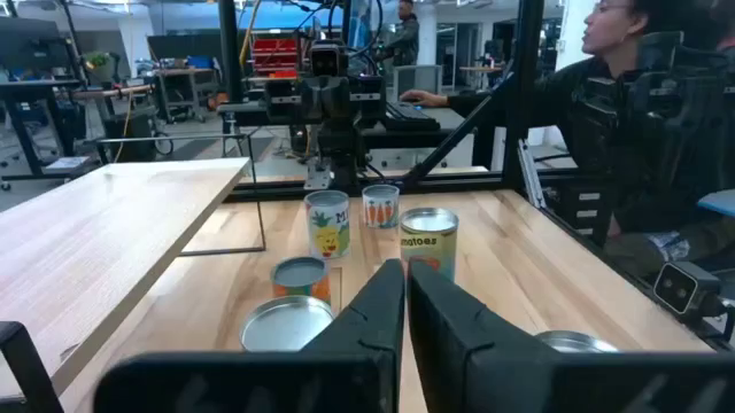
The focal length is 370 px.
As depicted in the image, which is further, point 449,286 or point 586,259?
point 586,259

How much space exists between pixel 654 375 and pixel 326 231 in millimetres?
503

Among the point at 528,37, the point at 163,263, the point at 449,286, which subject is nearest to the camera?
the point at 449,286

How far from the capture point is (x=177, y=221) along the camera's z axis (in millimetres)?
325

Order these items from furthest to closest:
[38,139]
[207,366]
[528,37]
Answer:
[38,139] > [528,37] > [207,366]

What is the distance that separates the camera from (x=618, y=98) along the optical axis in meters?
0.750

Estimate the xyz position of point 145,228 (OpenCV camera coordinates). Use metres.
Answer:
(-0.190, 0.016, 0.311)

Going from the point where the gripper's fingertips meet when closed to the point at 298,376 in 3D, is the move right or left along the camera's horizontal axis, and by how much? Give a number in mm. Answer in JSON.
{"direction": "left", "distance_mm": 17}

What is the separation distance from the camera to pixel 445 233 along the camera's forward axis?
15.71 inches

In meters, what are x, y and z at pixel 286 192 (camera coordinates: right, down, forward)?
(-0.177, -0.038, 0.780)

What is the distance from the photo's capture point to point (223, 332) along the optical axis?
1.329ft

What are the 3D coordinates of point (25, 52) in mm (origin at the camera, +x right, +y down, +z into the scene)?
(-3157, -1448, 3375)

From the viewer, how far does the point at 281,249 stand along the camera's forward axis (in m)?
0.578

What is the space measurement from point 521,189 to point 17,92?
4549 millimetres

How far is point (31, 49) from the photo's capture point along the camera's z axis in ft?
11.167

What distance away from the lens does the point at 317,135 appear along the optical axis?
714 mm

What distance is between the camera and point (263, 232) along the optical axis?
0.606m

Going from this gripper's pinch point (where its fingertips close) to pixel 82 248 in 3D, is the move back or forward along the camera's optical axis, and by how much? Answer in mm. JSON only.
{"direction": "forward", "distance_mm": 173}

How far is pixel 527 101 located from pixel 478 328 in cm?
76.3

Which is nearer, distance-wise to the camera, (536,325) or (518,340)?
(518,340)

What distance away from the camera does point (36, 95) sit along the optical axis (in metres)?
3.501

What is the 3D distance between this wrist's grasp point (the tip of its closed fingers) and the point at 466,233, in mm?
521

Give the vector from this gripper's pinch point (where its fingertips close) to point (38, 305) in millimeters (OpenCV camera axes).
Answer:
(-204, 37, 105)

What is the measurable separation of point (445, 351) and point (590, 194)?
2.894ft

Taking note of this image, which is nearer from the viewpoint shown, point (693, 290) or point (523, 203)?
point (693, 290)

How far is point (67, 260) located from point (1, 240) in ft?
0.293

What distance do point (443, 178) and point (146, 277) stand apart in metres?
0.667
